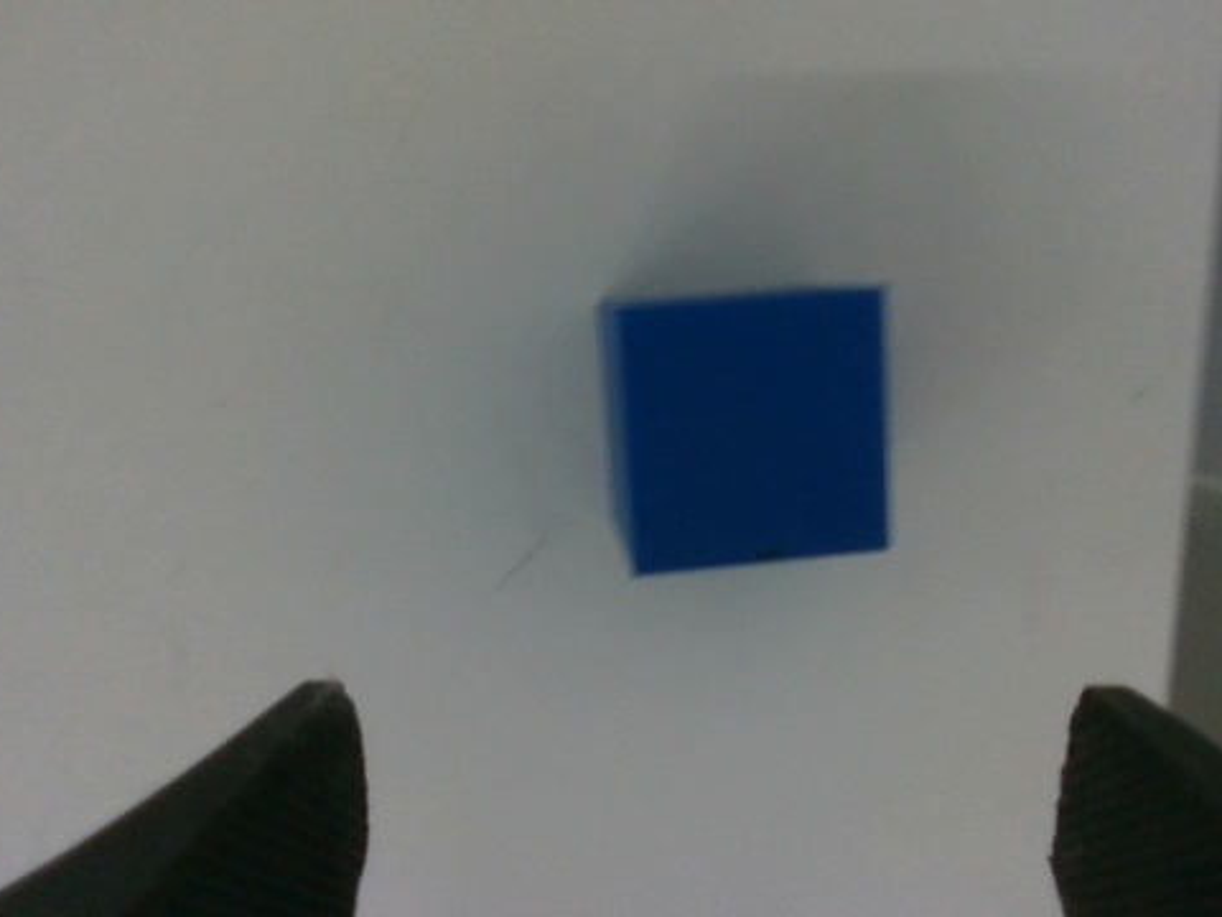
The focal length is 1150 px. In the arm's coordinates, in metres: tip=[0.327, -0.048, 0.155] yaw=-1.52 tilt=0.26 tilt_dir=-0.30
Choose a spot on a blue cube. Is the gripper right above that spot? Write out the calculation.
Blue cube: at (747, 370)
Spot straight below the gripper: (641, 561)
Error right in the picture ≈ 0.020 m
Error up in the picture ≈ 0.037 m
Picture right, in the arm's axes = (cos(yaw), sin(yaw)) = (cos(-1.52), sin(-1.52)) = (0.051, -0.999)
Picture up, in the arm's axes = (-sin(yaw), cos(yaw)) = (0.999, 0.051)
Move = error right · picture right + error up · picture up = 0.020 · (0.051, -0.999) + 0.037 · (0.999, 0.051) = (0.038, -0.018) m
Target = tip + move = (0.327, -0.048) + (0.038, -0.018) = (0.365, -0.066) m
Length of the move = √(0.038² + (-0.018)²) = 0.042 m
Lined up (within 0.02 m)? 0.042 ≥ 0.02, so no
